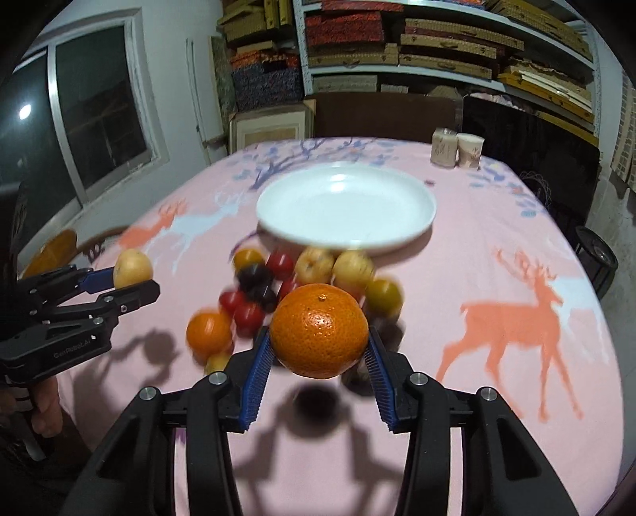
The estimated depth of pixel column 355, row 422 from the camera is 153 millimetres.
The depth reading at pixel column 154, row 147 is 1105 millimetres.
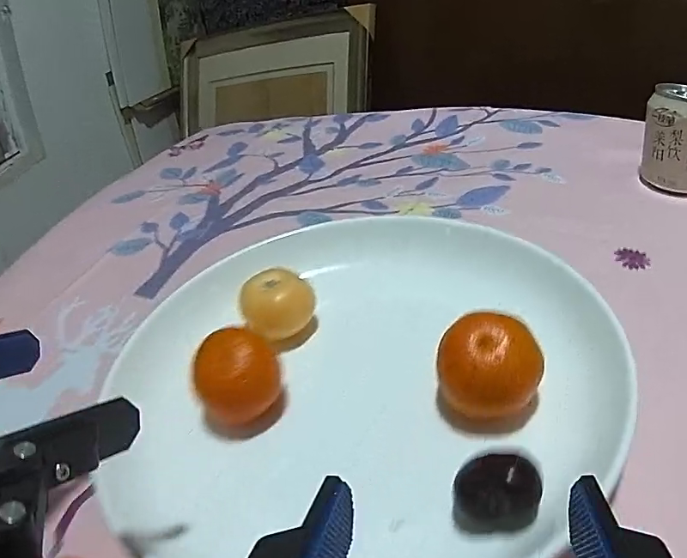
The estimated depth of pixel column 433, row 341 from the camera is 275 millimetres.
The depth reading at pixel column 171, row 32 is 1536 millimetres.
